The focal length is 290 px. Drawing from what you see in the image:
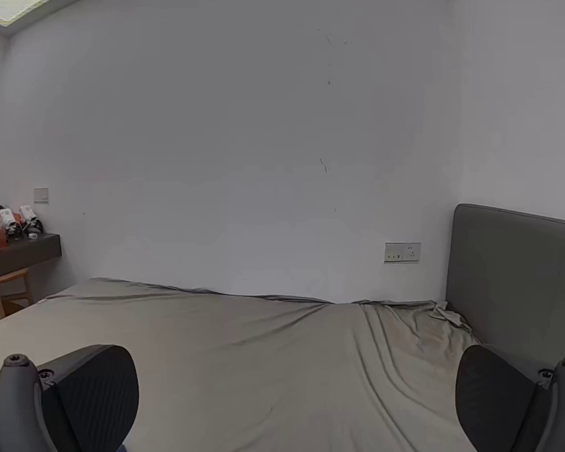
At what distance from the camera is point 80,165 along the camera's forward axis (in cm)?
143.6

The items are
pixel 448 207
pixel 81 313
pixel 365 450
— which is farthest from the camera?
pixel 448 207

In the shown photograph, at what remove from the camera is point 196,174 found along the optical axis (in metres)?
1.37

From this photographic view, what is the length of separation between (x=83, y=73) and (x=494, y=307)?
2.39m

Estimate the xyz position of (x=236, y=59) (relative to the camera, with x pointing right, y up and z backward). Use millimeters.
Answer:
(-234, 808, -1261)

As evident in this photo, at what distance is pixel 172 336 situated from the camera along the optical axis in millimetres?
1011

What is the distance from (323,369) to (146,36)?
179.7 centimetres

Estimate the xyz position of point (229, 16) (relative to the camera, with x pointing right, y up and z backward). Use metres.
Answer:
(-0.284, 1.066, -1.224)

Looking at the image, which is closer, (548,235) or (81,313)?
(548,235)

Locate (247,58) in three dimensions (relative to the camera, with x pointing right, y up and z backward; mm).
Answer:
(-178, 811, -1254)

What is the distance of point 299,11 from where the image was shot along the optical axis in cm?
118.8

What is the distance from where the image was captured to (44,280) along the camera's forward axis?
1.61 metres

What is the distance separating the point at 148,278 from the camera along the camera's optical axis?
1491 millimetres

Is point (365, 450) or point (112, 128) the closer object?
point (365, 450)

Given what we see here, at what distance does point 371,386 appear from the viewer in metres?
0.75

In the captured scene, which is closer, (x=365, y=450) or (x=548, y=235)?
(x=365, y=450)

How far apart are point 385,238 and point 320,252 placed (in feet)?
1.05

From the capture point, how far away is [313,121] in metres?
1.27

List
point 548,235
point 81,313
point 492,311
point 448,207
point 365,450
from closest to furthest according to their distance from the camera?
1. point 365,450
2. point 548,235
3. point 492,311
4. point 81,313
5. point 448,207

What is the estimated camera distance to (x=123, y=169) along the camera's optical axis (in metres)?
1.41

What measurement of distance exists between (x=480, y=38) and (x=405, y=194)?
33.24 inches

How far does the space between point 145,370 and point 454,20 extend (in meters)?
2.06

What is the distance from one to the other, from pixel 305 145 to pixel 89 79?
1.36 meters
